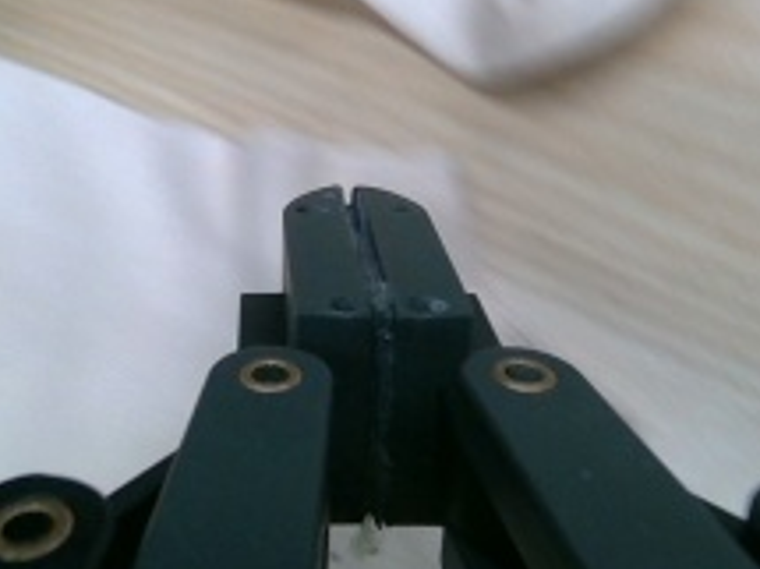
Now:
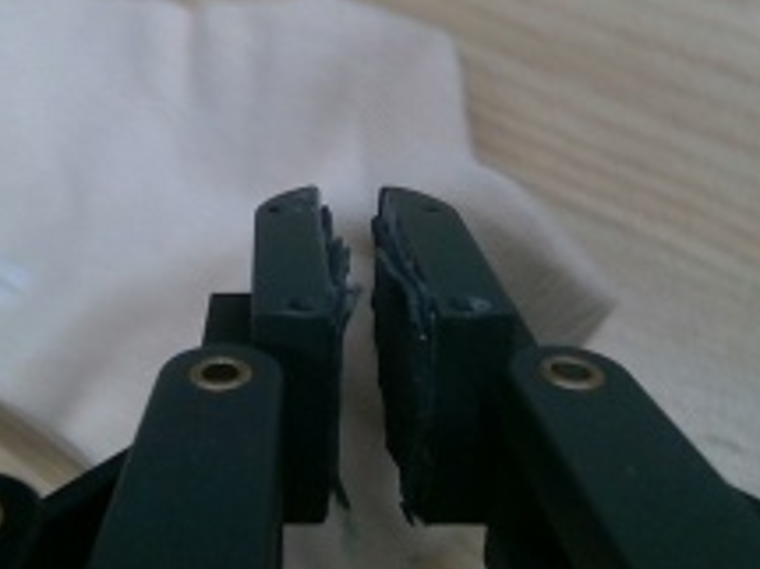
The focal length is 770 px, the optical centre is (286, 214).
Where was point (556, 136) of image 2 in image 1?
[609, 253]
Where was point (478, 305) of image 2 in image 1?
on the gripper
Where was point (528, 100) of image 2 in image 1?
[579, 213]
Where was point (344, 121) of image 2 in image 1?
hidden
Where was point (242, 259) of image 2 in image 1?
hidden
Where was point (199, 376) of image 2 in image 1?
on the gripper
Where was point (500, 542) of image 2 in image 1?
on the gripper
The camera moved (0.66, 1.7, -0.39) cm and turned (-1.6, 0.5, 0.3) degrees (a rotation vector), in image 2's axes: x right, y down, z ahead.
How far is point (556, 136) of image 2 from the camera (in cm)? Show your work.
In image 1: (609, 253)
Lens distortion: small
Corrected for the turn = (609, 253) rotated by (1.6, -0.5, -0.3) degrees = (601, 230)
Disparity in y = 230 - 136 = 94 px
Pixels from centre = 230 - 214 = 16 px
Depth = (focal length × move down - pixels from centre × move ahead) / disparity = (770 × 1.7 - 16 × (-0.39)) / 94 = (1309 - (-6.24)) / 94 = 1315.24 / 94 = 14.0 cm
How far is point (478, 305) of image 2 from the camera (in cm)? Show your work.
In image 1: it moves with the camera, so can't triangulate
Estimated depth ≈ 7.6 cm
